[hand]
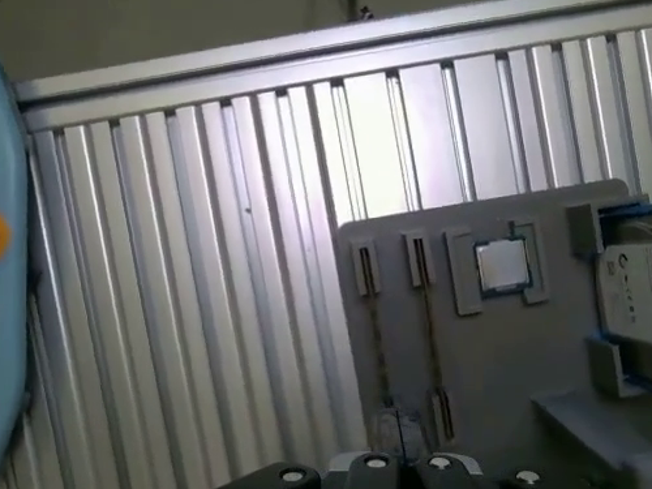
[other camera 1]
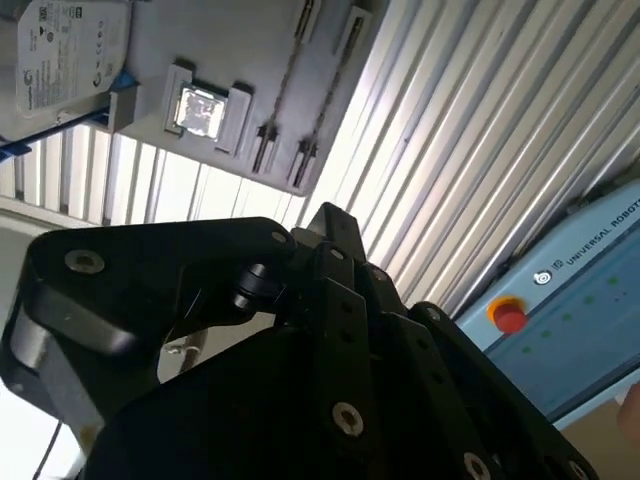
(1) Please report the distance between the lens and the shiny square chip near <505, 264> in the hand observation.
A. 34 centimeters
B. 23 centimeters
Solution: A.
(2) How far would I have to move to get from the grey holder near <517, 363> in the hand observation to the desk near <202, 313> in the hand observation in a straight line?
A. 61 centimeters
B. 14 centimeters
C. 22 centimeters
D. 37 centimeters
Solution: C.
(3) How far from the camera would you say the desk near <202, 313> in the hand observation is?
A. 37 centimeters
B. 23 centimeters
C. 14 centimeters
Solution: A.
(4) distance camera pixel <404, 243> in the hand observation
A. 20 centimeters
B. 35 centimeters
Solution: B.
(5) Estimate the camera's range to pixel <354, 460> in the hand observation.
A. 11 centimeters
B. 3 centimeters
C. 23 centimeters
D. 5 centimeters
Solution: A.
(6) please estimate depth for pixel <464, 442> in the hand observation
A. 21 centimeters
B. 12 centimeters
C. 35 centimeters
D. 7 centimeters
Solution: C.
